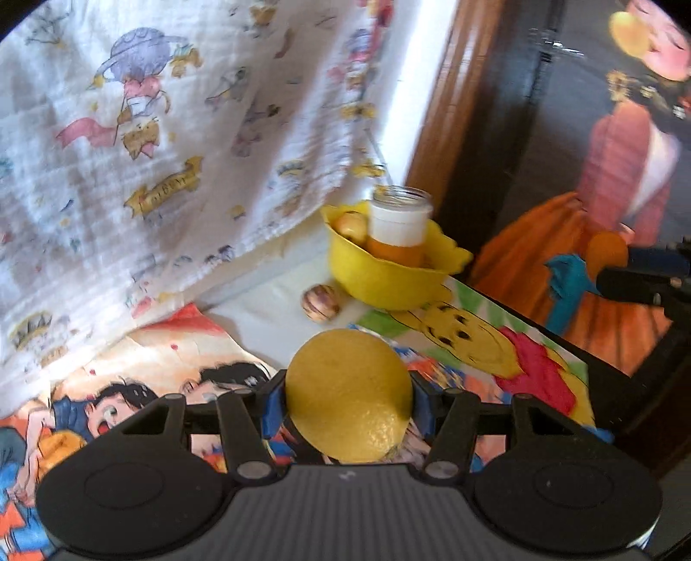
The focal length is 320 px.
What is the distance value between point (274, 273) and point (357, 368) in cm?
36.0

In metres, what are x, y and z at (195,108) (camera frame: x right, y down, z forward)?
(-0.105, -0.130, 0.173)

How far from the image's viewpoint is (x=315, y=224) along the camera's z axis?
1.604 ft

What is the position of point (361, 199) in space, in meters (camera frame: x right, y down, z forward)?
(0.018, -0.149, 0.465)

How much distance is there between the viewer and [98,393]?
22.4 centimetres

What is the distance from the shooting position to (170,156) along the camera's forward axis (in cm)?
17.8

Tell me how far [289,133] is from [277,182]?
0.06 metres

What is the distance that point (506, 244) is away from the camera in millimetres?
711

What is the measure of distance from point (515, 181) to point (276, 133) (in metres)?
0.58

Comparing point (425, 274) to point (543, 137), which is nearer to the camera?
point (425, 274)

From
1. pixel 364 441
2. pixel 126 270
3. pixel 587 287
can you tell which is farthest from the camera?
pixel 587 287

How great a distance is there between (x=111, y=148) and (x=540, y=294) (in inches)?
33.79

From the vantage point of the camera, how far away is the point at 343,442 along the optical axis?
11.6 cm

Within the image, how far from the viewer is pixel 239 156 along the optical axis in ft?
0.93

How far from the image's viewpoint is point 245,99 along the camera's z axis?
0.724ft

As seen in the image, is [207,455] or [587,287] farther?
[587,287]

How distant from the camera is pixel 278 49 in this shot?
0.23 meters

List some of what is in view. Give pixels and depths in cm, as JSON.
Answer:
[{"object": "pale yellow-pink apple", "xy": [352, 227], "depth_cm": 43.9}, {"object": "orange skirt", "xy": [617, 328], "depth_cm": 62.8}, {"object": "desk", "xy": [268, 311], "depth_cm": 39.9}]
